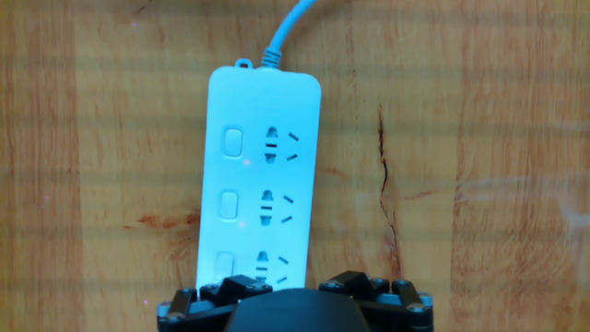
* **the spot at pixel (312, 112) depth:** 275 mm
* **distance the spot at pixel (496, 27) to the spot at pixel (194, 25):** 216 mm
* **camera range to the spot at pixel (536, 308):** 328 mm
* **the spot at pixel (194, 25) distance from viewpoint:** 291 mm
